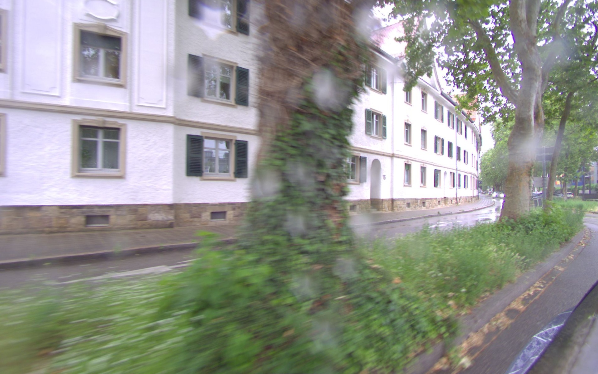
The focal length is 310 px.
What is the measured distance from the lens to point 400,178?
71.8 ft

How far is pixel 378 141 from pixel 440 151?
12278 millimetres

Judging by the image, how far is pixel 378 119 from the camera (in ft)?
66.9

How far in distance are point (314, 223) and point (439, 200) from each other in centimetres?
1922

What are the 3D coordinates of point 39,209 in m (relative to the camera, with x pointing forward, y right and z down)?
(9.46, -7.82, 0.77)

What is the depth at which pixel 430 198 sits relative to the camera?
1023 inches

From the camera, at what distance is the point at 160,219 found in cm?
1084

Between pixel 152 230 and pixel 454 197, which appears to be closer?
pixel 152 230

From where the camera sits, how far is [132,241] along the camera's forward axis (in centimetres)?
844

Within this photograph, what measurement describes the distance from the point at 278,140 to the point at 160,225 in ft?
30.4

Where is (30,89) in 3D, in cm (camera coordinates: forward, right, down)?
(947, -811, -278)

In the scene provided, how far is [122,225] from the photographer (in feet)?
34.0

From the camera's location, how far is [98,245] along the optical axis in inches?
308

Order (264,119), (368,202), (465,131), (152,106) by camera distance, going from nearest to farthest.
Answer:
(264,119) < (152,106) < (368,202) < (465,131)

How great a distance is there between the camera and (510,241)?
634 centimetres

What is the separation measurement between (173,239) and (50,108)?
5628mm

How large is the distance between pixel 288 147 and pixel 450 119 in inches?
1285

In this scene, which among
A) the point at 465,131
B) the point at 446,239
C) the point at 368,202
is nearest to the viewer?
the point at 446,239

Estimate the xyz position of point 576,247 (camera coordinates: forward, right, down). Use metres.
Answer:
(7.79, 7.10, 1.55)

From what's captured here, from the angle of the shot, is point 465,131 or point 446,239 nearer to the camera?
point 446,239

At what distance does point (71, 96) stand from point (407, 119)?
20.1 metres

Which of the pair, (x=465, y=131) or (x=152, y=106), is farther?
(x=465, y=131)

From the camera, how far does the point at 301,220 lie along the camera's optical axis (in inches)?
552
